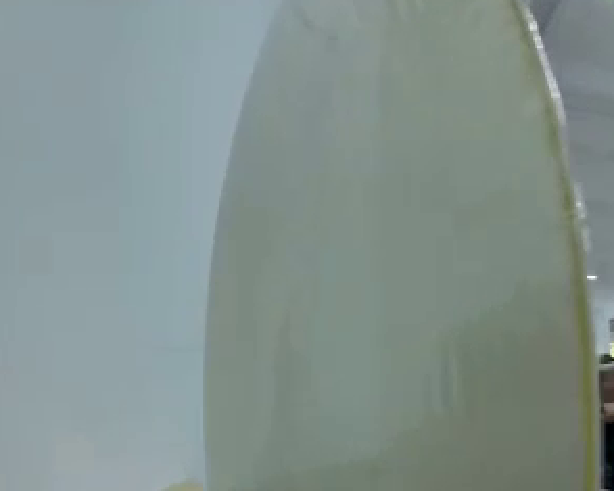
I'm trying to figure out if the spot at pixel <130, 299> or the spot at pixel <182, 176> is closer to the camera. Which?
The spot at pixel <130, 299> and the spot at pixel <182, 176> differ in depth, and the closer of them is the spot at pixel <130, 299>.

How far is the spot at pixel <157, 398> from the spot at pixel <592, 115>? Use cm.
The spot at pixel <157, 398> and the spot at pixel <592, 115> are 349.7 cm apart.

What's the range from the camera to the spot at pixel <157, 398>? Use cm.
The distance from the camera to the spot at pixel <157, 398> is 51.5 cm.

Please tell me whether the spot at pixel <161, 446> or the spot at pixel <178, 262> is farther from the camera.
Of the spot at pixel <161, 446> and the spot at pixel <178, 262>, the one with the larger depth is the spot at pixel <178, 262>.

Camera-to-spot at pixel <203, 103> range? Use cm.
The z-distance from the camera to the spot at pixel <203, 103> is 69.3 cm.

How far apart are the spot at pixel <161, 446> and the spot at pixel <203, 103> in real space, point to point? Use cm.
The spot at pixel <161, 446> and the spot at pixel <203, 103> are 65.2 cm apart.

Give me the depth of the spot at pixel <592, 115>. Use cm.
The spot at pixel <592, 115> is at a depth of 212.9 cm.

